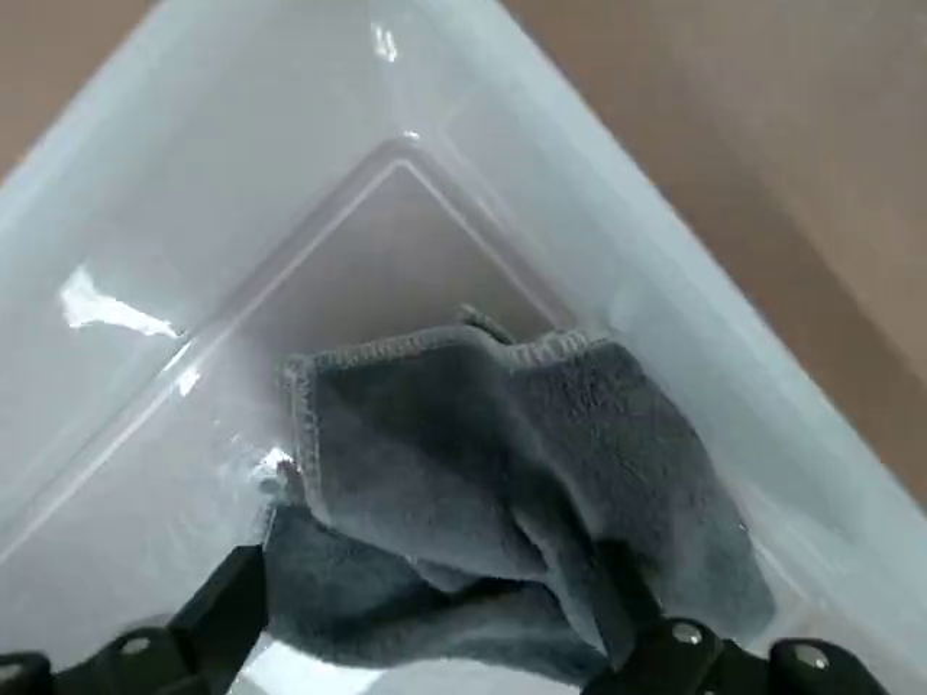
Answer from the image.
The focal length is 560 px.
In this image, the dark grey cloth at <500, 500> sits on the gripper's right.
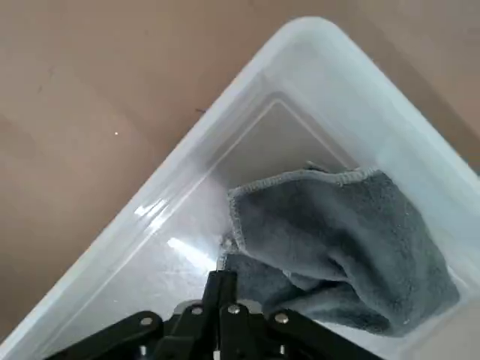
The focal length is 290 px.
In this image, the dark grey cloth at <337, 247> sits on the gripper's right.
